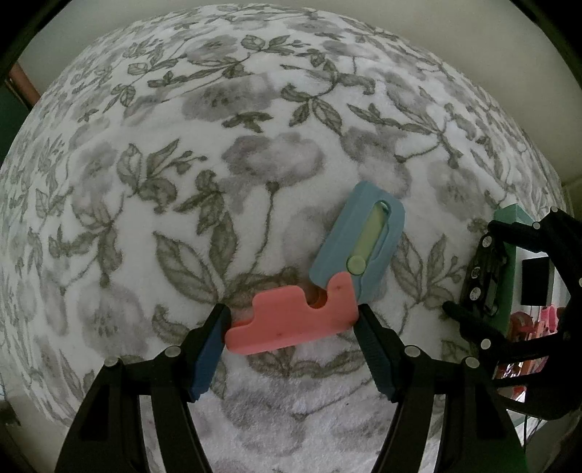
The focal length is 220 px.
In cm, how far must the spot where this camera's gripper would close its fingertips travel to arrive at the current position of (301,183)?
7.7

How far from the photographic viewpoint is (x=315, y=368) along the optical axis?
119 mm

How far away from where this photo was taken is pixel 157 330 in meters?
0.115

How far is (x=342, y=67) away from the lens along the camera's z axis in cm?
16.2

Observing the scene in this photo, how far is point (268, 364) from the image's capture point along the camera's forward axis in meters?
0.118

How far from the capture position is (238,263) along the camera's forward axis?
126 mm

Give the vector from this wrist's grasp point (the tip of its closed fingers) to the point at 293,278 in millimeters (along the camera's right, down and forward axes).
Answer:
(2, -18, -3)

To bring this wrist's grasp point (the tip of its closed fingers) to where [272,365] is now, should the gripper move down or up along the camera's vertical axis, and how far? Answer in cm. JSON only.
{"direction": "down", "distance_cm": 3.2}

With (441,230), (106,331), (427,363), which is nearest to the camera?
(427,363)

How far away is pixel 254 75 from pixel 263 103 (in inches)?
1.18

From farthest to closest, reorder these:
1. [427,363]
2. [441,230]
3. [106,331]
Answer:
[441,230], [106,331], [427,363]

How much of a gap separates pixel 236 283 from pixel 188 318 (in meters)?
0.037

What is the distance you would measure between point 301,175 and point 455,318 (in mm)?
146

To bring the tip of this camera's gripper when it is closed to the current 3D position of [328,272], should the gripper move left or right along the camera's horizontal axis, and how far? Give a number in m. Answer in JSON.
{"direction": "right", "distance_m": 0.020}

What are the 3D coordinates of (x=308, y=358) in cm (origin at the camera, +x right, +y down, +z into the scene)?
(1.1, 6.4, 12.0)

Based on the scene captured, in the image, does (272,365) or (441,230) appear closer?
(272,365)

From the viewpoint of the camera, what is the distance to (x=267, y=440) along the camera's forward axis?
4.24 inches

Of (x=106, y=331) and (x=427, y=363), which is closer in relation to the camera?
(x=427, y=363)

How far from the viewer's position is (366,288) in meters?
0.116

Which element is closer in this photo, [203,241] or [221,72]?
[203,241]

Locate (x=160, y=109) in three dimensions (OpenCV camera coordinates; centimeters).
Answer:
(-10.7, -11.6, 13.5)

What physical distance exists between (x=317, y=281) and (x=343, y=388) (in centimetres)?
7.3

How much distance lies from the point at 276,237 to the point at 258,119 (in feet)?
0.298

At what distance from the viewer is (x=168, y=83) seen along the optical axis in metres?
0.148

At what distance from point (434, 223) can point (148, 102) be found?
26.7cm

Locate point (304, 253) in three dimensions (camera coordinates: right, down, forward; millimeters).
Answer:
(8, 2, 130)

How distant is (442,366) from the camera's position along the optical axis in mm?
65
